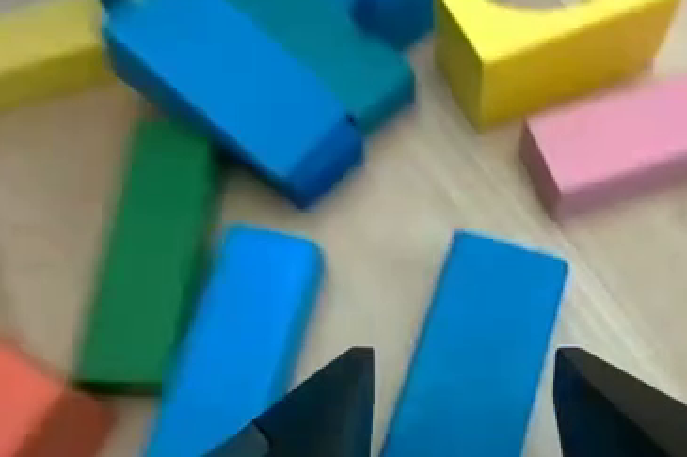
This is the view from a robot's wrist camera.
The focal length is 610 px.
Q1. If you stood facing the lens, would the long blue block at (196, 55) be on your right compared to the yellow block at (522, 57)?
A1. Yes

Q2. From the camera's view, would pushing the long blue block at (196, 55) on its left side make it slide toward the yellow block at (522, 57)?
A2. Yes

